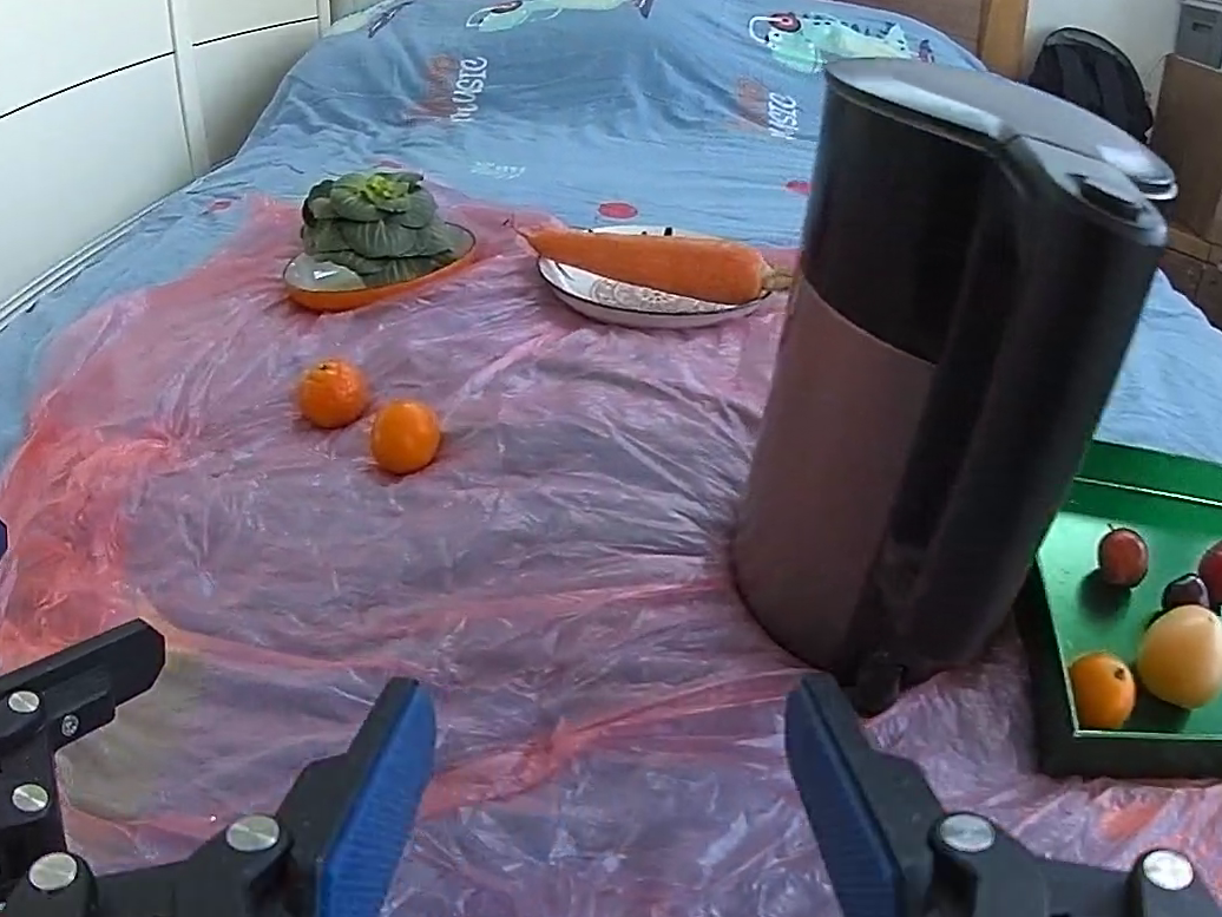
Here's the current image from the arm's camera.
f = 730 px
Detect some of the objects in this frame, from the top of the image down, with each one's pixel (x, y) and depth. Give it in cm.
1. green leafy vegetable: [386, 227]; 54.4 cm
2. black electric kettle: [980, 253]; 17.0 cm
3. orange carrot: [717, 270]; 51.3 cm
4. white plate: [605, 300]; 51.9 cm
5. orange fruit: [332, 393]; 42.2 cm
6. orange fruit: [405, 434]; 38.5 cm
7. orange fruit: [1103, 688]; 24.4 cm

